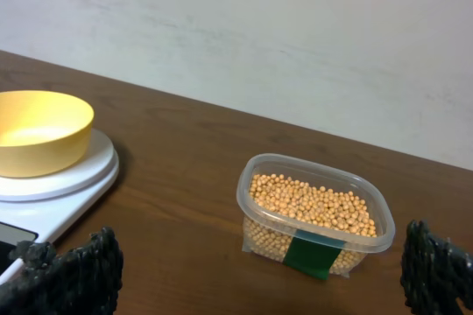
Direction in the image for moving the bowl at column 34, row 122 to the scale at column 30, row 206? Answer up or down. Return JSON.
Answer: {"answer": "down"}
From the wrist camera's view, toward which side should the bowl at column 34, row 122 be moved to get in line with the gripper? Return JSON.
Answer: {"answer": "right"}
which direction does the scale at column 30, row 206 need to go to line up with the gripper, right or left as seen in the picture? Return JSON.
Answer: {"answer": "right"}
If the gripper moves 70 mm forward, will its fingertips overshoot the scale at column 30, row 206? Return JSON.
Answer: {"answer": false}
